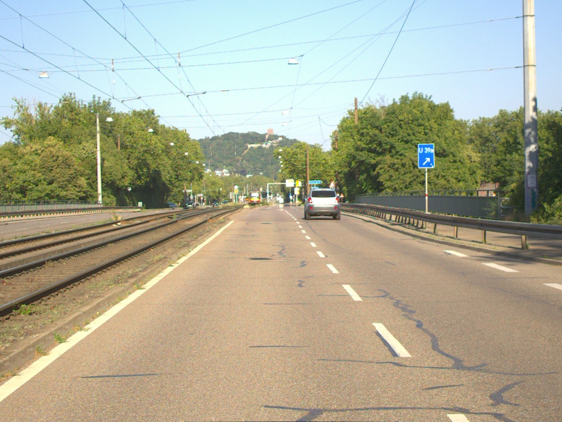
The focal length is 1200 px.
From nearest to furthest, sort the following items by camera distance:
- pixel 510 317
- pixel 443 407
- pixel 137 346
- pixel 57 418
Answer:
pixel 57 418 → pixel 443 407 → pixel 137 346 → pixel 510 317

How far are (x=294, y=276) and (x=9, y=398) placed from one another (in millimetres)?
13293

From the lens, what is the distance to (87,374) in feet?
33.3

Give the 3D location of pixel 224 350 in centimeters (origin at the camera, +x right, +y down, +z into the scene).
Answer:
(-55, 134, 1172)

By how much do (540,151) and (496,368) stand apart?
34.9 meters

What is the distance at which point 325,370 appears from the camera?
10.6 metres

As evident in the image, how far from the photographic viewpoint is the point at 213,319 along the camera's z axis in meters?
14.6

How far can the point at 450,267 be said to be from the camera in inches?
980

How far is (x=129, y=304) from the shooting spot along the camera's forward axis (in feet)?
54.5

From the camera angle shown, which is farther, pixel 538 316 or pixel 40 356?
pixel 538 316

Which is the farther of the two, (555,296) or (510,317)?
(555,296)

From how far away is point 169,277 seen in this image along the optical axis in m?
21.3

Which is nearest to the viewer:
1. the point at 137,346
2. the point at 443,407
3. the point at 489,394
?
the point at 443,407

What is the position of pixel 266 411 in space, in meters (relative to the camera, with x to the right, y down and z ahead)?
(-0.10, 1.40, 8.46)

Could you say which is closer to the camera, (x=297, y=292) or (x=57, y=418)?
(x=57, y=418)

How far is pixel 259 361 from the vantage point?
36.3 ft

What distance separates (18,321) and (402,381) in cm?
610

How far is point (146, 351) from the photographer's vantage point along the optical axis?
1166 centimetres

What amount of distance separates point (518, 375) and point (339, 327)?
3.92 m

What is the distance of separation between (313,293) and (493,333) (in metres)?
5.60

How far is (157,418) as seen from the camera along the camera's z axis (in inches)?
321

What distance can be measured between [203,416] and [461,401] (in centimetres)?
198

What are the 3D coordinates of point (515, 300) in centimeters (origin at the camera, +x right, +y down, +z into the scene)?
(338, 127, 1734)
